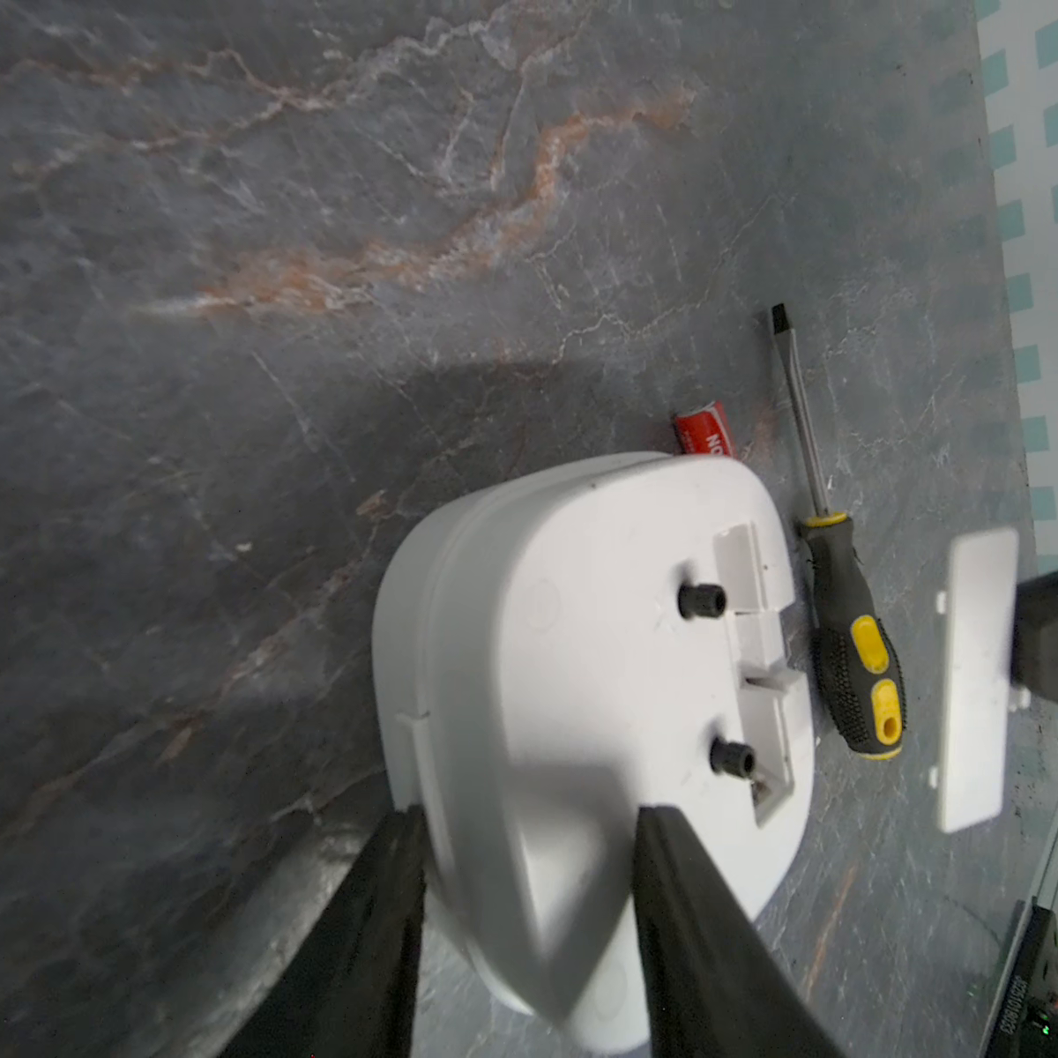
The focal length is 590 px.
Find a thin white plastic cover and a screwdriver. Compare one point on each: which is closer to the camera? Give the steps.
Thin white plastic cover: pixel (985, 553), depth ≈ 11.7 cm
Screwdriver: pixel (856, 663), depth ≈ 20.8 cm
Comparison: 11.7 < 20.8
Answer: thin white plastic cover
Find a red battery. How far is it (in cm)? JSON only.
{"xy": [703, 428], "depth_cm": 17.0}
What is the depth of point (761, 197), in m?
0.218
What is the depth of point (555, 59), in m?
0.153
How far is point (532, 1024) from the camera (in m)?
0.129
